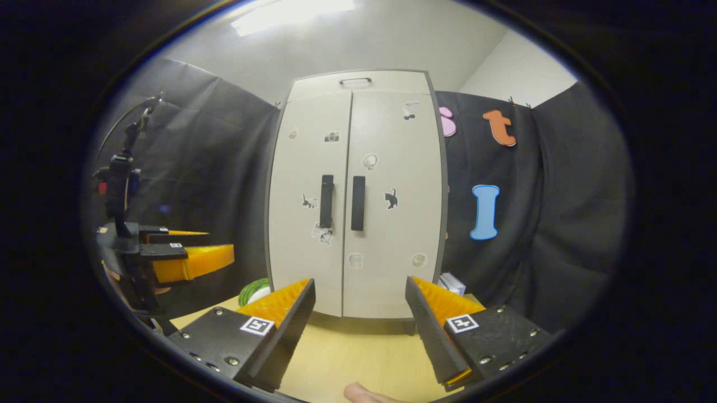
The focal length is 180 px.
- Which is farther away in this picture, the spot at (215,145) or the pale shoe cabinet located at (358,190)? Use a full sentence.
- Seen from the camera, of the spot at (215,145) and the pale shoe cabinet located at (358,190) the further one is the spot at (215,145).
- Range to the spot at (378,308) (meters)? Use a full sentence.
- From the viewpoint of this photo, the spot at (378,308) is 0.44 m away.
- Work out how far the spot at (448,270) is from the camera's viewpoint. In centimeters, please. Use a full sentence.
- In this image, the depth of the spot at (448,270) is roughly 80 cm.
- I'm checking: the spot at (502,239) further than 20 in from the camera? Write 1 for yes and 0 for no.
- 1
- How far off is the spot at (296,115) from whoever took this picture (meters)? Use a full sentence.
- Looking through the camera, the spot at (296,115) is about 0.51 m away.
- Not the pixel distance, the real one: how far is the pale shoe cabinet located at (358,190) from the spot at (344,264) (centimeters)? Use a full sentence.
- The estimated distance from the spot at (344,264) to the pale shoe cabinet located at (358,190) is 23 cm.
